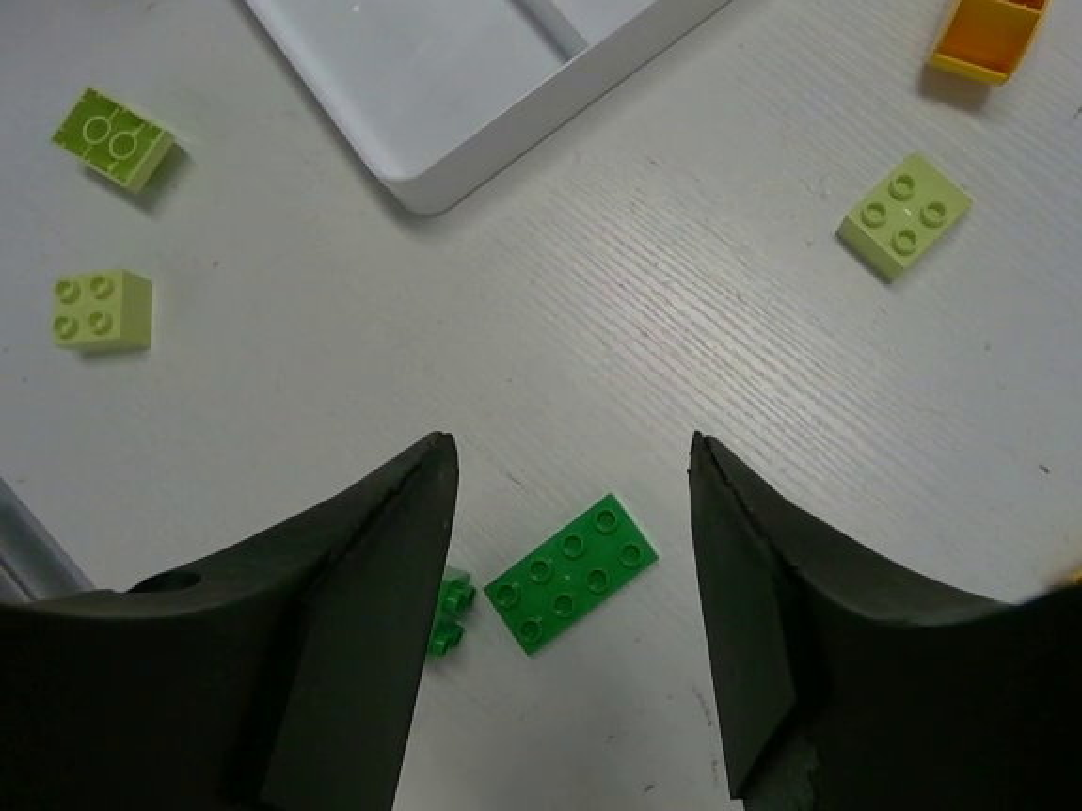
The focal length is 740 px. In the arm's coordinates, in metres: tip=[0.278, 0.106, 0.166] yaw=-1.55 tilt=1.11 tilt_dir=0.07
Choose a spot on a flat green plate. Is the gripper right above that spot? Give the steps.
Flat green plate: at (571, 574)
Spot straight below the gripper: (619, 495)
Error right in the picture ≈ -0.019 m
Error up in the picture ≈ -0.032 m
Picture right, in the arm's axes = (cos(yaw), sin(yaw)) = (cos(-1.55), sin(-1.55)) = (0.021, -1.000)
Picture up, in the arm's axes = (-sin(yaw), cos(yaw)) = (1.000, 0.021)
Move = error right × picture right + error up × picture up = -0.019 × (0.021, -1.000) + (-0.032) × (1.000, 0.021) = (-0.032, 0.018) m
Goal = tip + move = (0.278, 0.106) + (-0.032, 0.018) = (0.246, 0.124) m
Length of the move = √((-0.032)² + 0.018²) = 0.037 m
Lined up (within 0.02 m)? 0.037 ≥ 0.02, so no
